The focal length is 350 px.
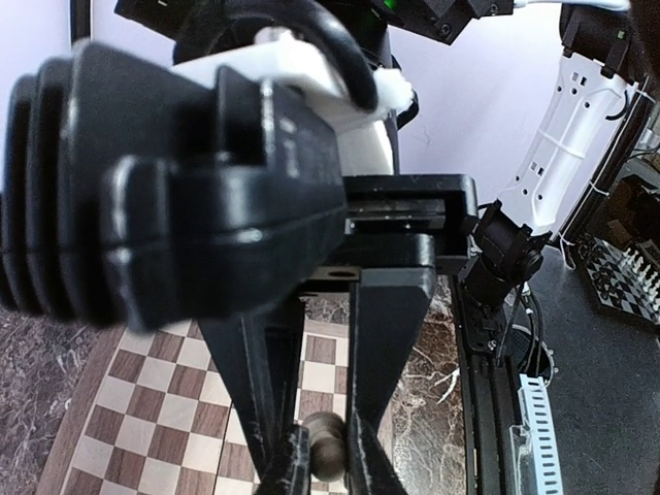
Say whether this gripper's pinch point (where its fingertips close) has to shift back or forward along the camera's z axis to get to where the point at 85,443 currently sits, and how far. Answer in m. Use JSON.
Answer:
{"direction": "forward", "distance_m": 0.122}

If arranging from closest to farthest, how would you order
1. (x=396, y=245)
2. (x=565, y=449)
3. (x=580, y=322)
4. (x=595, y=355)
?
1. (x=396, y=245)
2. (x=565, y=449)
3. (x=595, y=355)
4. (x=580, y=322)

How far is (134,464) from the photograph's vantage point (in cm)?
21.6

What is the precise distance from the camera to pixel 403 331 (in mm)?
93

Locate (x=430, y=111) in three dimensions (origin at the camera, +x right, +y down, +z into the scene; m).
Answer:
(0.177, -0.221, 0.526)

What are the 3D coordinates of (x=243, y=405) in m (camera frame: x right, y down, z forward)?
(-0.025, 0.051, 0.107)

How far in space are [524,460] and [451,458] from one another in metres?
0.089

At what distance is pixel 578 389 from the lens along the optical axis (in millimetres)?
361

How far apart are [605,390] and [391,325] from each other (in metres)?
0.505

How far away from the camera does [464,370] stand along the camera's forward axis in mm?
372

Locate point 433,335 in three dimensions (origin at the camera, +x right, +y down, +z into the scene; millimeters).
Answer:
(136, 105, 406)

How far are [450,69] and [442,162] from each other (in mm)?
165

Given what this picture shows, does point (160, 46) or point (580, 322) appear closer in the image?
point (580, 322)

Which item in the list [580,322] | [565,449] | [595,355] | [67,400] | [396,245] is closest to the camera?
[396,245]

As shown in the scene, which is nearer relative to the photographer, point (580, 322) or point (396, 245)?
point (396, 245)

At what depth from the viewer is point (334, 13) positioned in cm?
13.0

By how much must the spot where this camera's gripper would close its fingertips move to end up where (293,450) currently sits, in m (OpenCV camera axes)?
(-0.009, -0.006, -0.017)

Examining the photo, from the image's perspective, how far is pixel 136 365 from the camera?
282 millimetres

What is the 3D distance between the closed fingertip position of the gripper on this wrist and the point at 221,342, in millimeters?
43

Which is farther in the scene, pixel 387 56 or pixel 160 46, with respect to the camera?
pixel 160 46

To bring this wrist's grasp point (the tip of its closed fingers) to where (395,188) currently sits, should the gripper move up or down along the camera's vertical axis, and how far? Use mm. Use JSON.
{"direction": "up", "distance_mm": 71}

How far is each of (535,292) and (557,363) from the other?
0.135m

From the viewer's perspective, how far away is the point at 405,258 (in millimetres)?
93

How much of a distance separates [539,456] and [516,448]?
3.6cm

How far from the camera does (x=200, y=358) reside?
0.303 meters

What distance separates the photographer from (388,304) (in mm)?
93

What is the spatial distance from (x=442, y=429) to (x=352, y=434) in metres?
0.292
